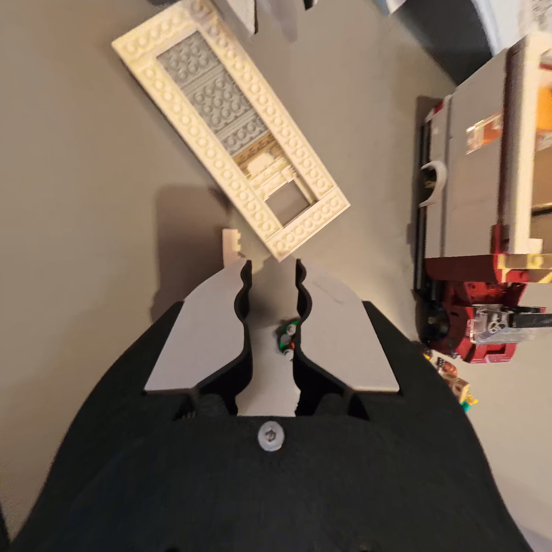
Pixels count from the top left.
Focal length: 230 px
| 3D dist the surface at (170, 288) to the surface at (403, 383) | 14 cm |
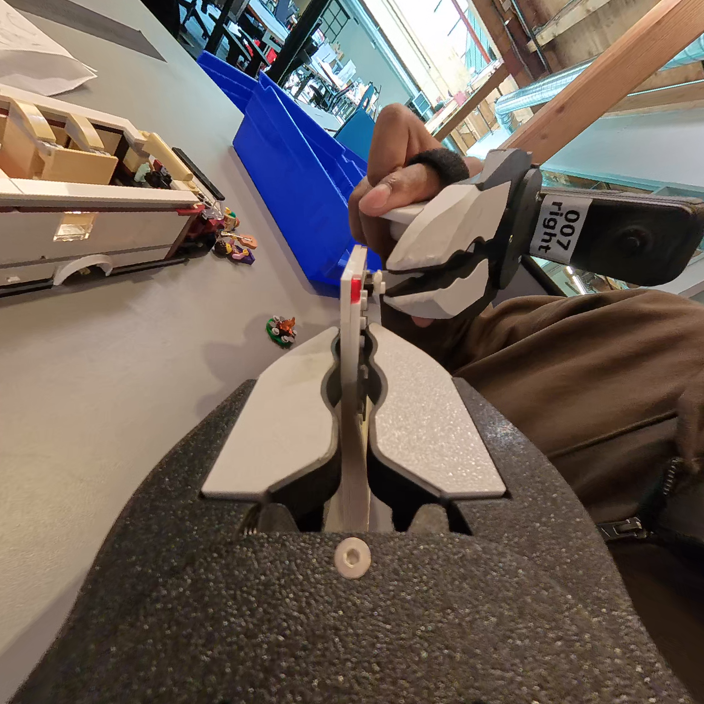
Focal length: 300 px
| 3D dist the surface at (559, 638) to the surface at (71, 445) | 19 cm |
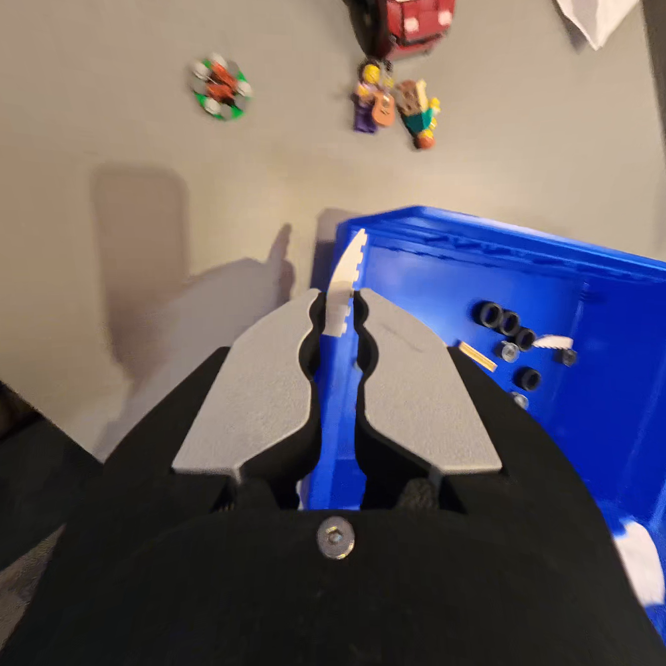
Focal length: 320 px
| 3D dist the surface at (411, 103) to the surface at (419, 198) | 6 cm |
